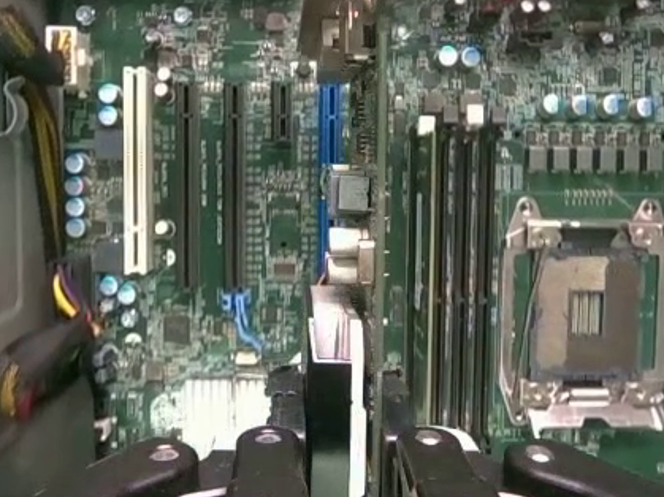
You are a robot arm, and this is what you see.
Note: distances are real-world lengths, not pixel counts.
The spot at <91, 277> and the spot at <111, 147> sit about 5.7 cm from each other.
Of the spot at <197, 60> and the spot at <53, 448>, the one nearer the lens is the spot at <53, 448>.
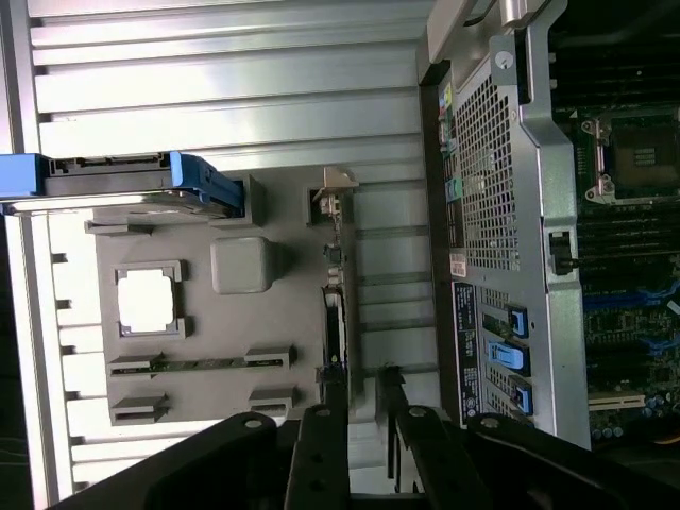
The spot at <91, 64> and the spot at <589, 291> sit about 46.0 cm from each other.
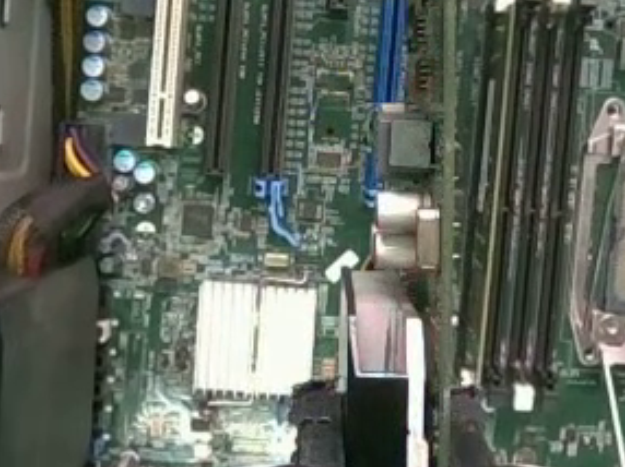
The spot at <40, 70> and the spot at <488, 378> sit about 19.8 cm from each other.
